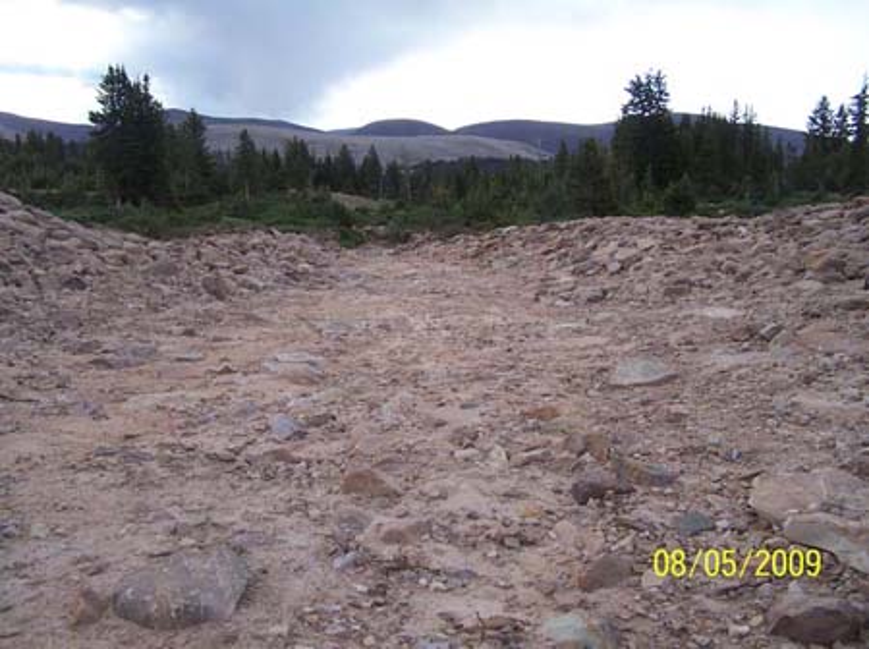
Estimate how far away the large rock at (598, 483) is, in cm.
321.3
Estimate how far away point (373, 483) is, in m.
3.37
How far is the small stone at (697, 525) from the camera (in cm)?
288.7
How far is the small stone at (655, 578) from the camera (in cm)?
254.9
